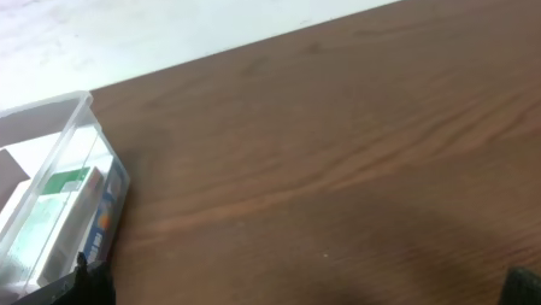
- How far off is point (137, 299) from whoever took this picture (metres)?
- 0.299 m
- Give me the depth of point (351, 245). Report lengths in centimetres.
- 28.0 cm
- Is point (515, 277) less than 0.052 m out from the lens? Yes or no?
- no
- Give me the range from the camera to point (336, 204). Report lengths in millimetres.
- 314 mm
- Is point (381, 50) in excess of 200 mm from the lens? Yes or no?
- yes
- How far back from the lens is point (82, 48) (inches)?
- 23.1 in
